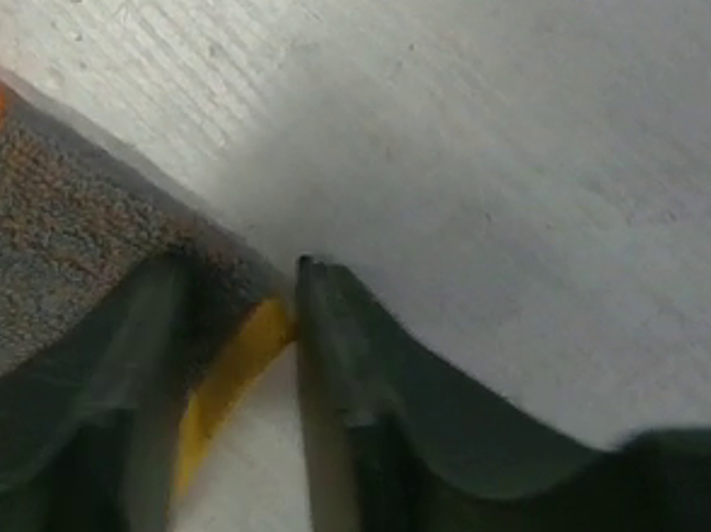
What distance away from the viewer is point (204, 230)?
0.151 metres

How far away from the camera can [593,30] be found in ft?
0.428

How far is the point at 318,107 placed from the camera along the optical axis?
0.460 feet

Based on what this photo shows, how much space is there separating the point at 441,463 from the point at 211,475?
108 millimetres

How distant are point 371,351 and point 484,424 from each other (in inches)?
0.81

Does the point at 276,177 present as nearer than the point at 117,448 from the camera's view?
No

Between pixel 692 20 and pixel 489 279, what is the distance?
47 millimetres

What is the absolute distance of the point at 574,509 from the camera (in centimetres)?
4.1

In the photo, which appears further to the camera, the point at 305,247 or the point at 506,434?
the point at 305,247

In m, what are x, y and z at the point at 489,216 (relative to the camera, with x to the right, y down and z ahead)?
(0.019, -0.008, 0.144)

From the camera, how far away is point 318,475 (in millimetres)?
125

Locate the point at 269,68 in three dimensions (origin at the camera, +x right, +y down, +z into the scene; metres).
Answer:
(-0.013, -0.029, 0.139)

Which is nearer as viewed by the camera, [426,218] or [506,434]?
[506,434]

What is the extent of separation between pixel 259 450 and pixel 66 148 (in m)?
0.062

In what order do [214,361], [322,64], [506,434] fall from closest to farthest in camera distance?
[506,434] → [322,64] → [214,361]

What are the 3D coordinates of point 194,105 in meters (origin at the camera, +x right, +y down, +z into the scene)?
(-0.025, -0.025, 0.143)

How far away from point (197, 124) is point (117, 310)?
4.3 cm

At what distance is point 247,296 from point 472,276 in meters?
0.036

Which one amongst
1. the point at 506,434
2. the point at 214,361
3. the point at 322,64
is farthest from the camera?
the point at 214,361

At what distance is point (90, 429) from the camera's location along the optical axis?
0.259 feet

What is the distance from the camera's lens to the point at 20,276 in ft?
0.517

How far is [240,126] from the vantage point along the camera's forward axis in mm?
143

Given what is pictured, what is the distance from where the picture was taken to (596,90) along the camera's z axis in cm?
13.4
